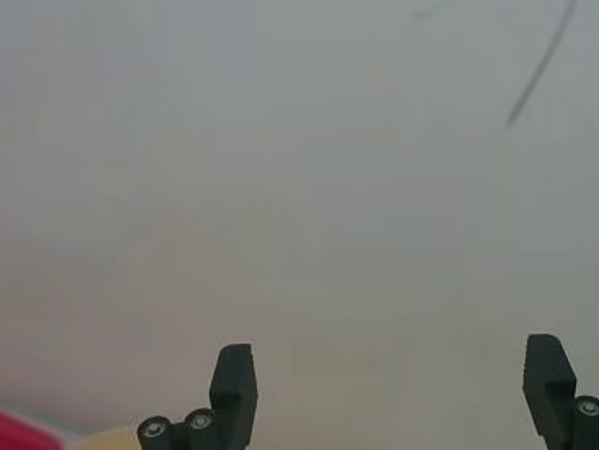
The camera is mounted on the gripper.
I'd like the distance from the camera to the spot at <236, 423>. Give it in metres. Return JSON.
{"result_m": 0.157}
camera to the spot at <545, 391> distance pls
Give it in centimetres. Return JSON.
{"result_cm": 15.3}
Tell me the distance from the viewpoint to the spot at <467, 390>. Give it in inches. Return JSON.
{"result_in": 16.8}
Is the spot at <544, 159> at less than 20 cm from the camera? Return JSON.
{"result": false}
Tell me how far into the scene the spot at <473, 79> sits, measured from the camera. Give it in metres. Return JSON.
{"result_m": 0.355}
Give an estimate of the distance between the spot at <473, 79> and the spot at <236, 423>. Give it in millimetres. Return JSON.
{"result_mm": 263}
